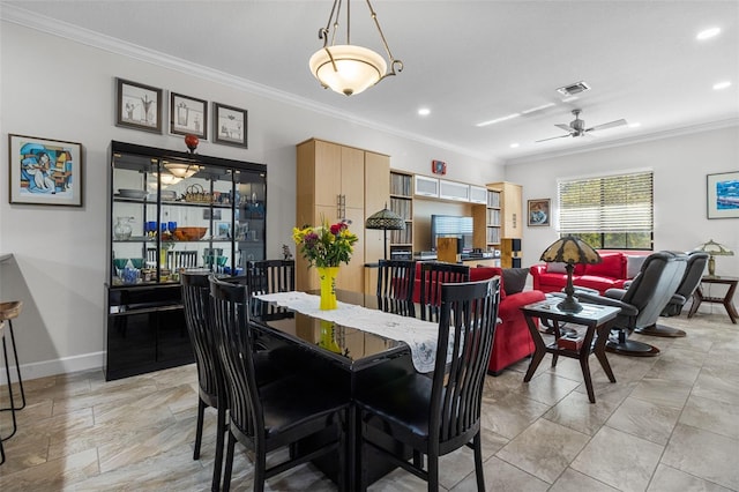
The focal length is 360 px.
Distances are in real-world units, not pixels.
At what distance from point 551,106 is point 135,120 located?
16.0 feet

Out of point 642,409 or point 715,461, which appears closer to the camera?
point 715,461

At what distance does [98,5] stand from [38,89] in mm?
863

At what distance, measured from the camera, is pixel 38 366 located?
2.91m

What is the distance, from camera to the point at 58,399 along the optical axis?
255 centimetres

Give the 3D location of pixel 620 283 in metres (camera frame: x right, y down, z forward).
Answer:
(3.67, 0.55, 5.23)

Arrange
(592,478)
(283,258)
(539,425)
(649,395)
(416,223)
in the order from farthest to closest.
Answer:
(416,223) > (283,258) > (649,395) > (539,425) > (592,478)

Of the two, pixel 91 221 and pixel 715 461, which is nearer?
pixel 715 461

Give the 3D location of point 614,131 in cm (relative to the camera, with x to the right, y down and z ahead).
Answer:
(399, -187, 581)

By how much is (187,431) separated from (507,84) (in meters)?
4.45

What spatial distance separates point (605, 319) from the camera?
270cm

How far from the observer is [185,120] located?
3602mm

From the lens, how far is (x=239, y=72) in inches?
149

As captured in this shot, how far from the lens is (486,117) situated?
17.0ft

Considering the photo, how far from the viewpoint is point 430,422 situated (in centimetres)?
131

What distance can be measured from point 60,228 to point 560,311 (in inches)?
164

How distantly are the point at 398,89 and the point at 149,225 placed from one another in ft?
9.96

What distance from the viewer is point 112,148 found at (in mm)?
2955

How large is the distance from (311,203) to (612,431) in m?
3.39

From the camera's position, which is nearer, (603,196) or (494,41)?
(494,41)

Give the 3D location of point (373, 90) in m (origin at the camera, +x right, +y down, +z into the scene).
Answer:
(0.05, -1.84, 4.24)

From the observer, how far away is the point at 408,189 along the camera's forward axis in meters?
5.64

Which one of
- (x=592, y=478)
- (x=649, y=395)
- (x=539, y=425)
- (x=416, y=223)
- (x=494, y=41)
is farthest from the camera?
(x=416, y=223)
